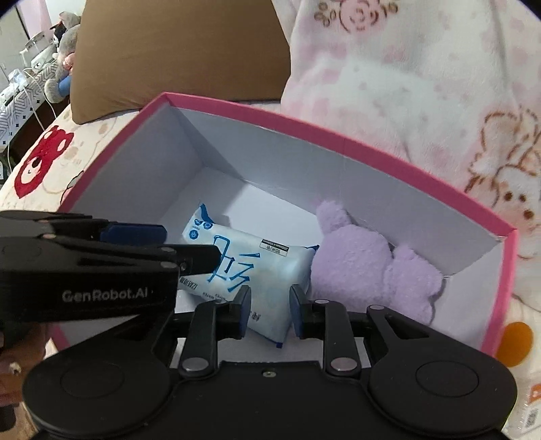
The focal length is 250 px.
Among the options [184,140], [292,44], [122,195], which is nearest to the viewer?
[292,44]

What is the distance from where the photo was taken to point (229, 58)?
0.240 m

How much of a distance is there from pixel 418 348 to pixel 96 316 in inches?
3.94

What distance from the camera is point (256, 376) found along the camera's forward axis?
0.054 m

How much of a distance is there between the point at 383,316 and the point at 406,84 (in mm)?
150

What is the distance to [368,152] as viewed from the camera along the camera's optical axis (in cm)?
12.3

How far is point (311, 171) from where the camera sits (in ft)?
0.560

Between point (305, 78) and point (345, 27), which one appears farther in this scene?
point (305, 78)

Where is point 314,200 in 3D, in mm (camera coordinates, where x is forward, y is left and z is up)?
(203, -37, 28)

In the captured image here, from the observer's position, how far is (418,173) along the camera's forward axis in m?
0.111

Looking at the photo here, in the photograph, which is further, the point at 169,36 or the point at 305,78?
the point at 169,36

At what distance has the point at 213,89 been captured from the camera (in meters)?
0.293

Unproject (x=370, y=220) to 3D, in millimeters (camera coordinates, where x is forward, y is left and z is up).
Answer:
(174, -74, 10)

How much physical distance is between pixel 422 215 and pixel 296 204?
0.121 meters

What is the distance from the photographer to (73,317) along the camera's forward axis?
0.060 metres

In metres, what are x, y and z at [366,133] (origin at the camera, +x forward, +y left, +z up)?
(0.148, -0.064, 0.067)

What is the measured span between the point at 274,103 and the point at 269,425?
1.078 ft

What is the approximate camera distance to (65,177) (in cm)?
35.6

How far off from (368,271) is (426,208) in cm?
6.0

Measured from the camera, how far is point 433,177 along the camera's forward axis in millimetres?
106

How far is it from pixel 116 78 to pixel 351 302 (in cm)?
48.1

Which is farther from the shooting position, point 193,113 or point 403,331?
point 193,113

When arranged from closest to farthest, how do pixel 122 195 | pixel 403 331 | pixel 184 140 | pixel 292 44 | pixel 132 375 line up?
pixel 132 375 → pixel 403 331 → pixel 292 44 → pixel 122 195 → pixel 184 140
